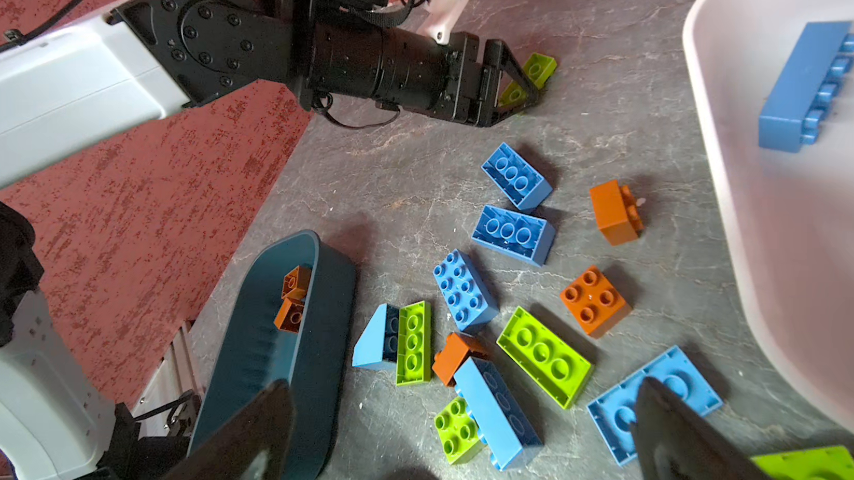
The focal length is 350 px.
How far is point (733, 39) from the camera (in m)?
0.235
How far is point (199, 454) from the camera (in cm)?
6.8
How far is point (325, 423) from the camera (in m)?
0.332
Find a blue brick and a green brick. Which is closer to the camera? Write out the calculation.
Blue brick: at (821, 61), depth ≈ 19.4 cm
Green brick: at (555, 365), depth ≈ 23.7 cm
Comparison: 19.4 < 23.7
Closer to the camera: blue brick
